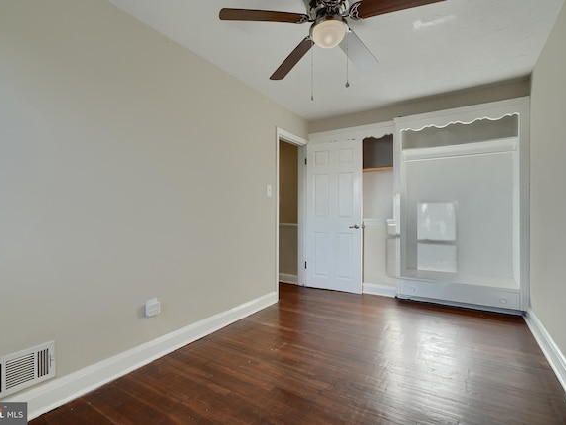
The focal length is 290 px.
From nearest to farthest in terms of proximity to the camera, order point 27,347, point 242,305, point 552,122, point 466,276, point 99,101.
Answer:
point 27,347 < point 99,101 < point 552,122 < point 242,305 < point 466,276

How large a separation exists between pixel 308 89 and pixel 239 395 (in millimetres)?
2910

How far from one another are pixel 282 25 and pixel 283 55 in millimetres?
401

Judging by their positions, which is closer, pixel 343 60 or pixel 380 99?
pixel 343 60

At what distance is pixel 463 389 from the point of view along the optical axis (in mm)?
1803

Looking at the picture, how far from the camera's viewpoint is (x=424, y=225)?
12.9 ft

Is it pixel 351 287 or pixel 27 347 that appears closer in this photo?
pixel 27 347

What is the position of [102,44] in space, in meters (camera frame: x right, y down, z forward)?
(-1.15, -1.08, 1.83)

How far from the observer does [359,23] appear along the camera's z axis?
208 centimetres

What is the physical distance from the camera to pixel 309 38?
1794 mm

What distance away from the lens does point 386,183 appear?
4.17m

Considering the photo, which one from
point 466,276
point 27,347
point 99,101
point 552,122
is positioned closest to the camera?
point 27,347

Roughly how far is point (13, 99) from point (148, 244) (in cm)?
112

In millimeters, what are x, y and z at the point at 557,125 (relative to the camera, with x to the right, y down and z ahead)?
(1993, -628, 2150)

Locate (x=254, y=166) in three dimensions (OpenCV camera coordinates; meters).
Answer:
(-0.32, -0.51, 3.22)

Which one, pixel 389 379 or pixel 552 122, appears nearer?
pixel 389 379

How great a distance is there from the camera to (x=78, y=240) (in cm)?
171

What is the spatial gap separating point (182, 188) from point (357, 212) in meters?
2.44

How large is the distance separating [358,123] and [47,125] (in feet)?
11.4

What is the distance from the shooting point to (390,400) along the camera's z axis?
1683 millimetres

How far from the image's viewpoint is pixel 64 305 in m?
1.65

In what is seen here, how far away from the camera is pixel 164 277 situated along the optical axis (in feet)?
7.31

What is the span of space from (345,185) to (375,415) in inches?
115
